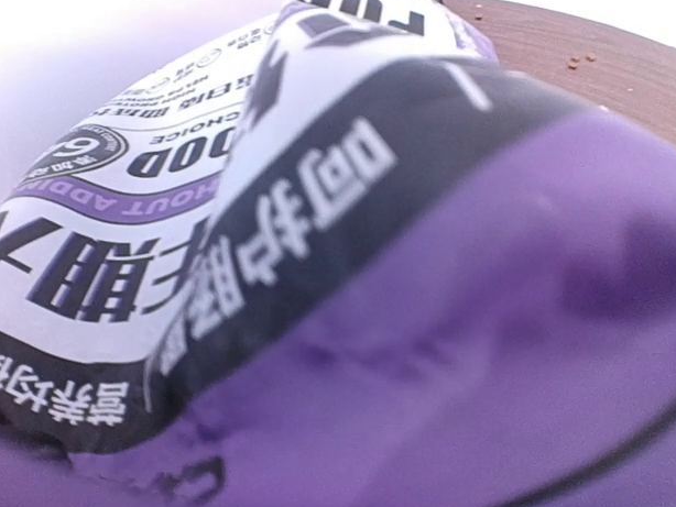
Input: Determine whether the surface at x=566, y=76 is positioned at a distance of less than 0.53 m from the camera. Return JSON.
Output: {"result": true}
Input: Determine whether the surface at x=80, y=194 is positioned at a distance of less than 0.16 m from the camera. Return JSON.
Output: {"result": true}
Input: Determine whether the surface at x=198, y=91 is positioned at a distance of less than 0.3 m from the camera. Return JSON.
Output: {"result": true}
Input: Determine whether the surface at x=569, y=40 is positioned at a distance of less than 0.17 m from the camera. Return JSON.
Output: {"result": false}
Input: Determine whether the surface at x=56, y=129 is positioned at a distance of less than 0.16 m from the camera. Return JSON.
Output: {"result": false}
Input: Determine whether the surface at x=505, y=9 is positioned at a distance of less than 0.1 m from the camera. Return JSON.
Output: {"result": false}
